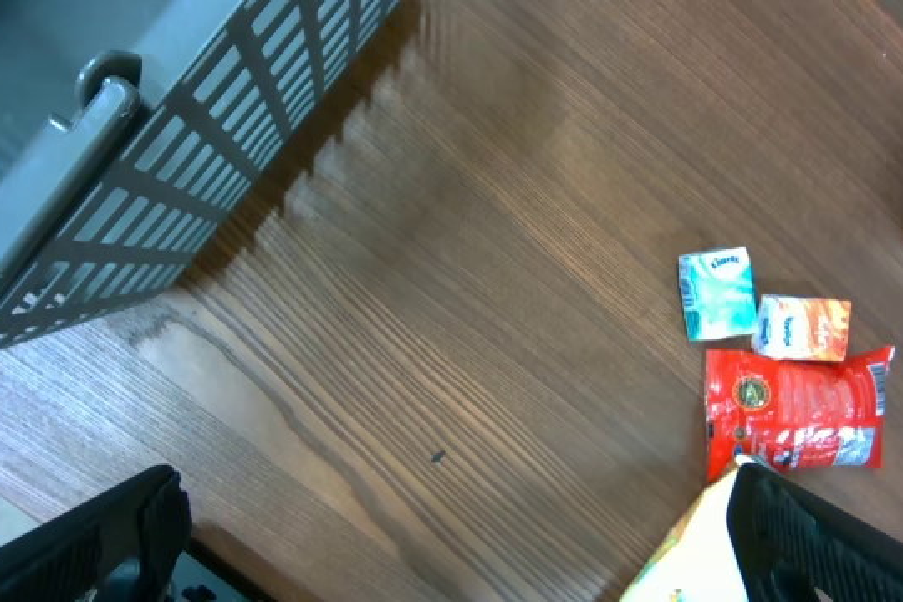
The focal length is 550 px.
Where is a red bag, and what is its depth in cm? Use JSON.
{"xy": [795, 410], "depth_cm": 44.6}
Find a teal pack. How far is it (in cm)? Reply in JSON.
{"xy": [716, 283], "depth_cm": 43.8}
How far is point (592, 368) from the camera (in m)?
0.456
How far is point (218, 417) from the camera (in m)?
0.419
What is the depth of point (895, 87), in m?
0.486
